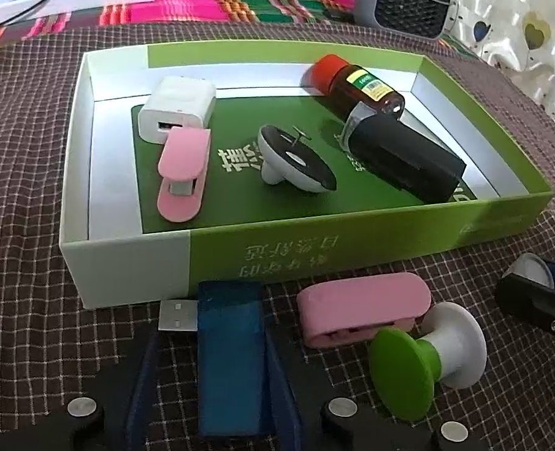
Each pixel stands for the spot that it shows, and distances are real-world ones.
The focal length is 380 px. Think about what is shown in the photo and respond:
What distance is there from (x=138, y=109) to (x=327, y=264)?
14.0cm

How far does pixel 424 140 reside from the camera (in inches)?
7.18

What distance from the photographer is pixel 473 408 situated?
126 millimetres

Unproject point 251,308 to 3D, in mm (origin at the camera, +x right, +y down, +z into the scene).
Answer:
(-8, 27, 120)

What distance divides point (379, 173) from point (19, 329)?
0.603 ft

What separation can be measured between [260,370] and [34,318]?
8.3 centimetres

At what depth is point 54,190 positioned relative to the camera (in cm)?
15.3

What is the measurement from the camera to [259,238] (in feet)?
0.38

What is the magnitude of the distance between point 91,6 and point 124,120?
0.25 m

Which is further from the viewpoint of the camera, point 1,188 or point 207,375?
point 1,188

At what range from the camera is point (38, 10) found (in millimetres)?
297

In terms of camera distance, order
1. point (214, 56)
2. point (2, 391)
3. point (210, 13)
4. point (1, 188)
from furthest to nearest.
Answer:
1. point (210, 13)
2. point (214, 56)
3. point (1, 188)
4. point (2, 391)

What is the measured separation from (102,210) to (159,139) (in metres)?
0.05

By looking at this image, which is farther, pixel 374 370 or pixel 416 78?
pixel 416 78

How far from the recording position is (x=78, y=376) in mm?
104

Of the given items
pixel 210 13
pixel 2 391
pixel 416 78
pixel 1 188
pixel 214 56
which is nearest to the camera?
pixel 2 391

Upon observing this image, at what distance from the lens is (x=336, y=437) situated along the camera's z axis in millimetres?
71

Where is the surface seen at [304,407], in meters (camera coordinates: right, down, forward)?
(0.007, 0.041, 0.078)

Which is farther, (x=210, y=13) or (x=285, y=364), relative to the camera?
(x=210, y=13)

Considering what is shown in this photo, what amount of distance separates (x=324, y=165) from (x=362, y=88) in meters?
0.07

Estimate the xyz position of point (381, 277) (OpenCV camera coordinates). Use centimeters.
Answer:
(3.7, 1.8, 12.9)

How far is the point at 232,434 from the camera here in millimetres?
98

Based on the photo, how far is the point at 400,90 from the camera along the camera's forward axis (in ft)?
0.90
